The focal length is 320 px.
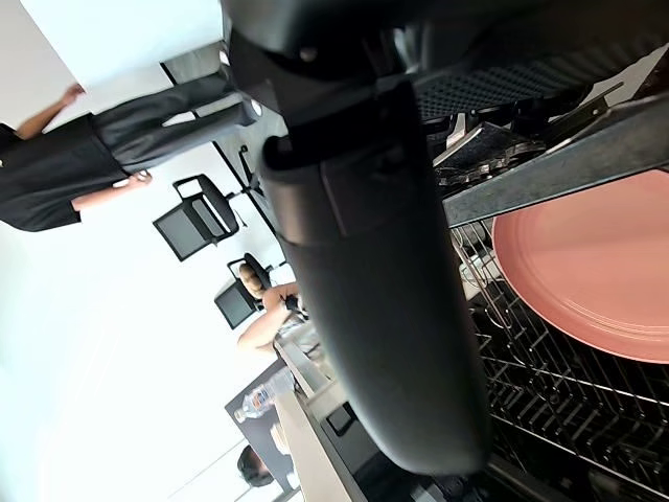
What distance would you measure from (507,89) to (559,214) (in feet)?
0.981

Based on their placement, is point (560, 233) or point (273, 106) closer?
point (273, 106)

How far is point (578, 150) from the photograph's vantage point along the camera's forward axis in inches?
5.22

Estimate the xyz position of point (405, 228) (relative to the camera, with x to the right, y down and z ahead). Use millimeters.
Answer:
(9, -4, 43)

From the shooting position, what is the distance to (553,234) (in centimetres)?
31.5

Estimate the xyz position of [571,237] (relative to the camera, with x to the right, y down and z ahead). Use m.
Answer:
(0.220, -0.015, 0.304)

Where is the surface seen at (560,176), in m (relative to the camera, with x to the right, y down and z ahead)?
(0.094, -0.033, 0.135)

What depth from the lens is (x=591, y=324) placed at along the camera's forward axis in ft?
1.024

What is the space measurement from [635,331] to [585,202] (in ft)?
0.406

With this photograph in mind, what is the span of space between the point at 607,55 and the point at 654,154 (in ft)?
0.323

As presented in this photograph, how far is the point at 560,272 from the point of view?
323 millimetres

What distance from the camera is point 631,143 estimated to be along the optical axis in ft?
0.402

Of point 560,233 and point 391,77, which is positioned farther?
point 560,233

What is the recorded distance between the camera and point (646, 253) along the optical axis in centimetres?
25.6

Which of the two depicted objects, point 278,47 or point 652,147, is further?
point 652,147

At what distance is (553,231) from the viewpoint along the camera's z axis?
31.4 cm

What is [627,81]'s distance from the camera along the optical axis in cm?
15.9

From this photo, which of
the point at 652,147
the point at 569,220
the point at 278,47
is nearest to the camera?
the point at 278,47

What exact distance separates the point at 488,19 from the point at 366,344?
5.0 centimetres

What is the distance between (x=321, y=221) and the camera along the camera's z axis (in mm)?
46

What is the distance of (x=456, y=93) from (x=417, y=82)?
1.4cm

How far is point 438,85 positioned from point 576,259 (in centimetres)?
33.0

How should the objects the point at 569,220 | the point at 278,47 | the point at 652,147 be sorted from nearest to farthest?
the point at 278,47 < the point at 652,147 < the point at 569,220
